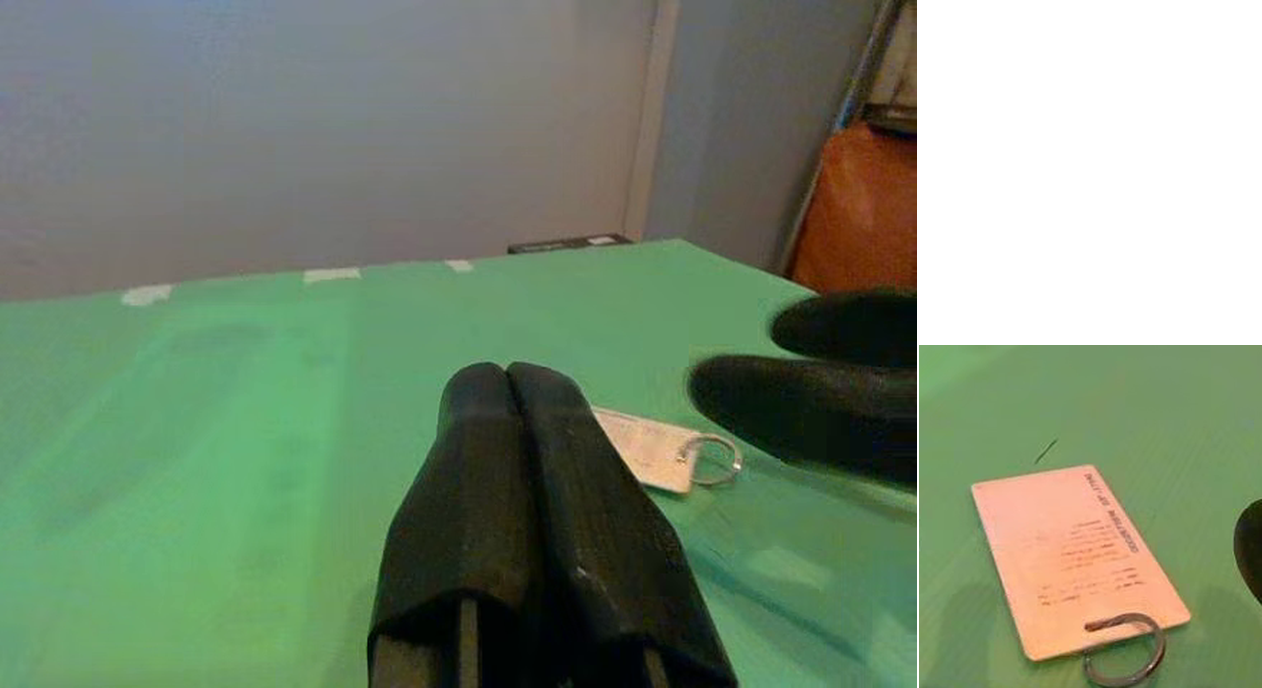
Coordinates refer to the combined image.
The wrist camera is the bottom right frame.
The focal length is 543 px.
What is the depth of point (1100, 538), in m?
0.195
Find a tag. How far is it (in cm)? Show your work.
Position in the image: (1073, 559)
Edge pixels: (1001, 579), (1138, 535)
Apparent size = √((1138 − 1001)² + (579 − 535)²) = 144 px
Actual size ≈ 5.3 cm
Depth = focal length × actual size / apparent size = 543 × 5.3 / 144 = 20.0 cm
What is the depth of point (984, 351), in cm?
32.9
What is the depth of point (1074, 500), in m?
0.211
